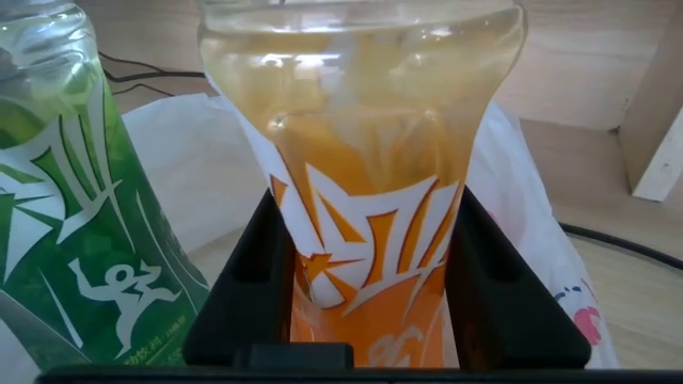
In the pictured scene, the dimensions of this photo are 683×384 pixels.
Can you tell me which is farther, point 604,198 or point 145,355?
point 604,198

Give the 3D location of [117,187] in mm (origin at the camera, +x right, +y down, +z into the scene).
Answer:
(-77, -2, 119)

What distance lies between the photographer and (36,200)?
0.095 m

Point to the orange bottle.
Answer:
(374, 160)

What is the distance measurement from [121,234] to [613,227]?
0.298 meters

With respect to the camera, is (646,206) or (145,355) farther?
(646,206)

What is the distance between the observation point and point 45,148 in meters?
0.092

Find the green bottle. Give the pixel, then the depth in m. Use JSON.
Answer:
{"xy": [75, 224], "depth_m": 0.105}

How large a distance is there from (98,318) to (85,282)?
0.054ft

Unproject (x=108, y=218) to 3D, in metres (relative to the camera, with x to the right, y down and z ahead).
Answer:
(-0.077, 0.008, 0.114)

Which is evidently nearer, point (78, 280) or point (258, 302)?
point (258, 302)

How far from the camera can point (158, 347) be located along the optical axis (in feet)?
0.471

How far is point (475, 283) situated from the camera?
8.2 centimetres

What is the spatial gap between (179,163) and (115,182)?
0.415ft

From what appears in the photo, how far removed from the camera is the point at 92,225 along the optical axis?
10.9 centimetres

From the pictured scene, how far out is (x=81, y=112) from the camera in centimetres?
10.1

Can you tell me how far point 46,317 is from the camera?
0.365ft

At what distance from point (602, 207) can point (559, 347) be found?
0.251 metres

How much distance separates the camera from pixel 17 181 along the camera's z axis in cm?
9.0
